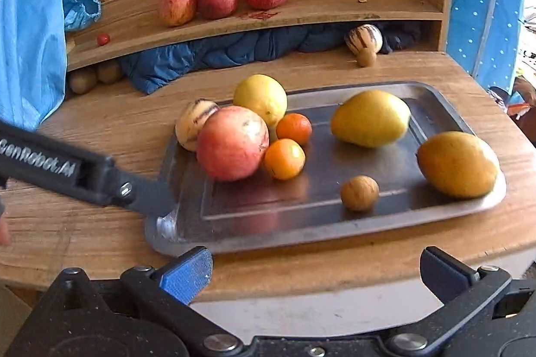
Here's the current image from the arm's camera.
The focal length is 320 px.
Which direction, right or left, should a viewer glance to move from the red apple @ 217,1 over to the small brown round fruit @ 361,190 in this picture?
right
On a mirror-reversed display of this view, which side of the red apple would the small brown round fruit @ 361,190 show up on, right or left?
left
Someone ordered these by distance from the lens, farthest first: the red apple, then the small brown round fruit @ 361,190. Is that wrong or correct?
correct
